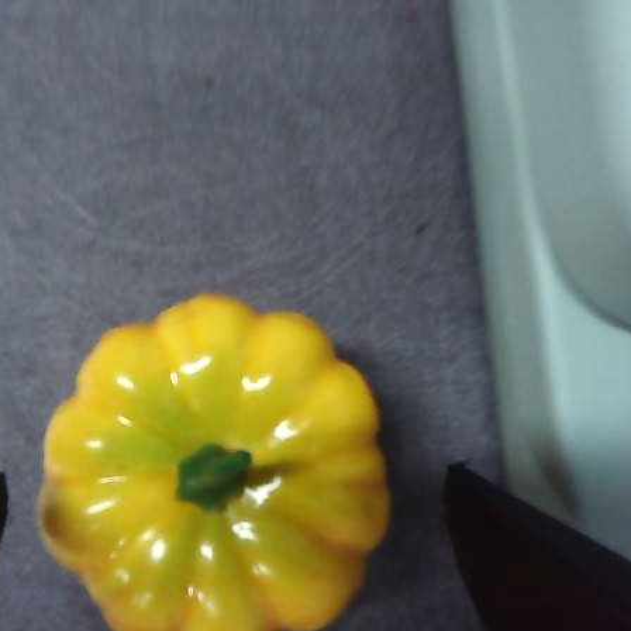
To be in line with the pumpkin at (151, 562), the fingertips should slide 0.6 inches to the left.
